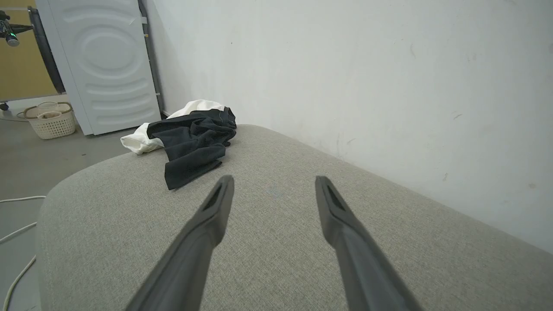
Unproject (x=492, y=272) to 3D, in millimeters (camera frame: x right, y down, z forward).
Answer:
(246, 133, 226)

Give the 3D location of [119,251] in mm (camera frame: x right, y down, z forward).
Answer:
(-184, 115, 249)

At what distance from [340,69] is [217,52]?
59.2cm

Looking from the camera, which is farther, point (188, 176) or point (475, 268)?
point (188, 176)

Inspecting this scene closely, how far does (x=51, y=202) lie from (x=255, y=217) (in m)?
0.35

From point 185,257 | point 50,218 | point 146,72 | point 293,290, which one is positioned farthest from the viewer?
point 146,72

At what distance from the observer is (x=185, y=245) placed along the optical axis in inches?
2.88

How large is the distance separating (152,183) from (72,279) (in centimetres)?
15.5

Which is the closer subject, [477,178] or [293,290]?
[293,290]

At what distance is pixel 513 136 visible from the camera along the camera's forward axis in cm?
34.0

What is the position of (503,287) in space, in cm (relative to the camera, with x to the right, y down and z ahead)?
(24.3, 14.1, 21.0)

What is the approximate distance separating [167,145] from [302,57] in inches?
17.13

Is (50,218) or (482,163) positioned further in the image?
(482,163)

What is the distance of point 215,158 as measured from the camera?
393 millimetres

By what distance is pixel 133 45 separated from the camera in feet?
4.33

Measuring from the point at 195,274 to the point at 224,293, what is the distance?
0.538ft

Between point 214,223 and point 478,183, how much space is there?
0.52 m

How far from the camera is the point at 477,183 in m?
0.40

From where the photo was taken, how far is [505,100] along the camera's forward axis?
13.16 inches

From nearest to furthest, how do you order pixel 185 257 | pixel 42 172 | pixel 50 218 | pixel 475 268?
1. pixel 185 257
2. pixel 475 268
3. pixel 50 218
4. pixel 42 172

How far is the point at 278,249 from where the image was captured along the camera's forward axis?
23.9 cm

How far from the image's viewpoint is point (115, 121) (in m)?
1.43

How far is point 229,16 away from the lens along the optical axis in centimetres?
77.7
